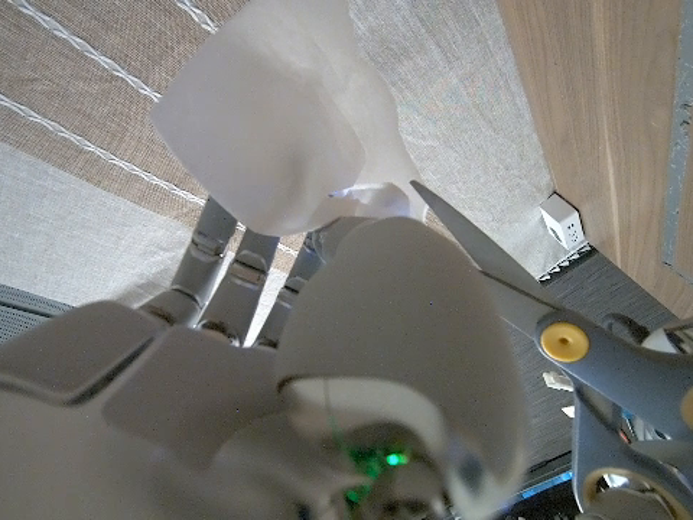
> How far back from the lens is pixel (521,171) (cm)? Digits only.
72.2
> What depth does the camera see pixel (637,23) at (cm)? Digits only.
34.0
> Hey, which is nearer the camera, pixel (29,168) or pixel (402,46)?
pixel (29,168)
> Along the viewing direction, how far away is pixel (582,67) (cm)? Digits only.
44.7
